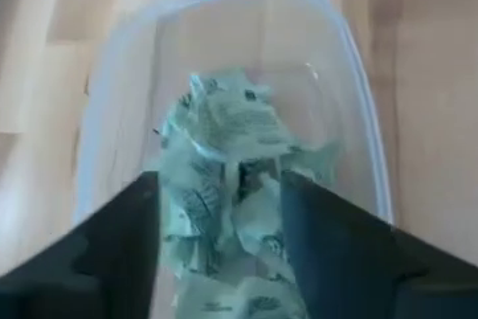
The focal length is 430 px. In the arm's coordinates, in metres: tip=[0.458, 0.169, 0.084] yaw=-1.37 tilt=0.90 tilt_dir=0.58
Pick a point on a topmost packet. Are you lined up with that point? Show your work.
Topmost packet: at (211, 204)
Going straight down, the gripper lands at: (267, 224)
Gap right in the image ≈ -0.018 m
Gap up in the image ≈ 0.007 m
Image right, in the arm's axes = (cos(yaw), sin(yaw)) = (cos(-1.37), sin(-1.37)) = (0.199, -0.980)
Image up, in the arm's axes = (-sin(yaw), cos(yaw)) = (0.980, 0.199)
Move = gap right · image right + gap up · image up = -0.018 · (0.199, -0.980) + 0.007 · (0.980, 0.199) = (0.003, 0.019) m
Goal = tip + move = (0.458, 0.169) + (0.003, 0.019) = (0.461, 0.188) m
Length of the move = √(0.003² + 0.019²) = 0.019 m
Lined up (within 0.02 m)? 0.019 < 0.02, so yes
